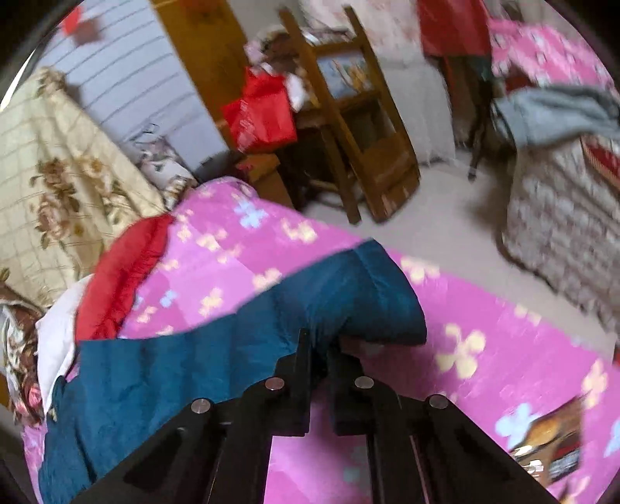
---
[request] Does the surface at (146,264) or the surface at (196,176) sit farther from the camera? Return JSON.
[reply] {"answer": "surface at (196,176)"}
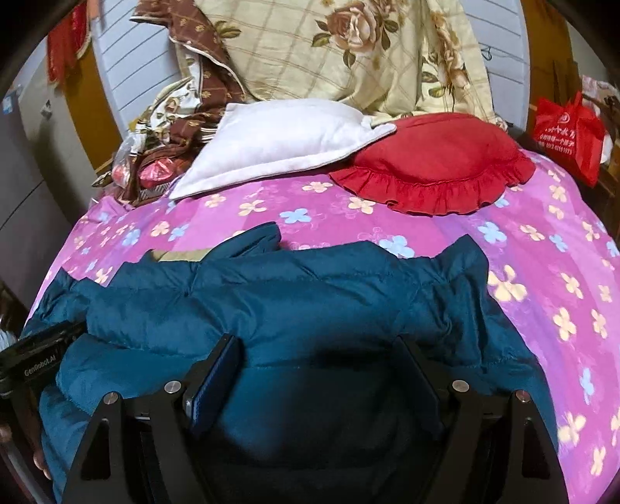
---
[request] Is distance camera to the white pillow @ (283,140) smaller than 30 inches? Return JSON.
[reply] {"answer": true}
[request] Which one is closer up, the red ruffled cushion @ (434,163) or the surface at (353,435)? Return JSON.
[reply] {"answer": "surface at (353,435)"}
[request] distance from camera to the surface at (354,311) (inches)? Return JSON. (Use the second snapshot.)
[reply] {"answer_in": 5.1}
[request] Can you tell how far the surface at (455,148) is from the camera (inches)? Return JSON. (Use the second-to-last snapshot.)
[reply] {"answer_in": 45.5}
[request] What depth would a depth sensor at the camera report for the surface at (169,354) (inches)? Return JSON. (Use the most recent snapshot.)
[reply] {"answer_in": 5.0}
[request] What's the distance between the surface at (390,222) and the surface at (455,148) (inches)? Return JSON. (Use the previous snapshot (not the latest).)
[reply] {"answer_in": 32.6}
